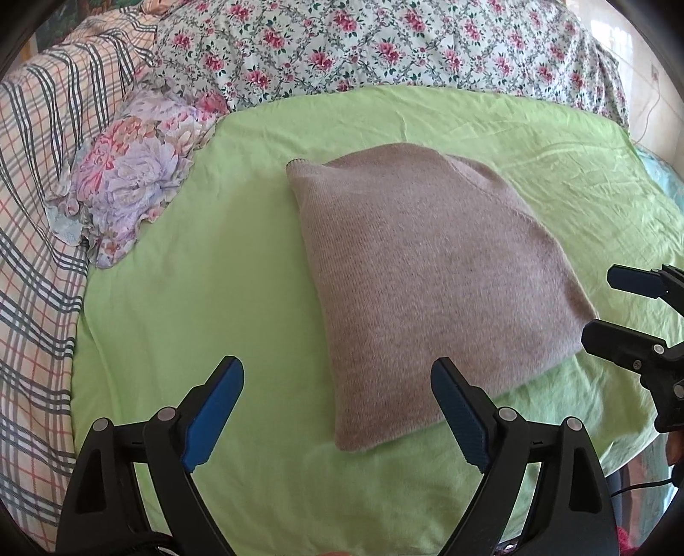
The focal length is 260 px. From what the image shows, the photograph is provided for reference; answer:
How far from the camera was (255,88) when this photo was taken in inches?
17.66

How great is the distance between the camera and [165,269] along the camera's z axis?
0.910 ft

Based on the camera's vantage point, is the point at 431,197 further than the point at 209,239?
No

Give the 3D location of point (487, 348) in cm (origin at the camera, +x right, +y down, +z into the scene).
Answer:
(9.4, 4.5, 14.8)

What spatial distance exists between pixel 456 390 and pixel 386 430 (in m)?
0.065

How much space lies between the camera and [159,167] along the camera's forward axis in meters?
0.382

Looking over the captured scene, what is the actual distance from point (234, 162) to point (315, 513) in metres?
0.482

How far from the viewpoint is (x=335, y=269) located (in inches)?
7.01

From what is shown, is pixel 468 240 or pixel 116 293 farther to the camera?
pixel 116 293

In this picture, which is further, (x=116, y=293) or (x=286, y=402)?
(x=116, y=293)

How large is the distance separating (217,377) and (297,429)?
3.93 inches

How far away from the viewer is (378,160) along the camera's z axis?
284 mm

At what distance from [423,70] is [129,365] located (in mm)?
707

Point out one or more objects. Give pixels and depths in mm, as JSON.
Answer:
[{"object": "folded knit garment", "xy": [419, 281], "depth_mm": 166}, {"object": "green sheet", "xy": [205, 265], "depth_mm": 273}]

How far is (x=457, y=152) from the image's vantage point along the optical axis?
367 mm

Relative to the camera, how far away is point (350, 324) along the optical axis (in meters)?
0.155

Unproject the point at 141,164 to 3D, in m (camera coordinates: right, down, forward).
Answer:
(-0.365, -0.213, 0.350)

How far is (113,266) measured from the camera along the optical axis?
11.58 inches
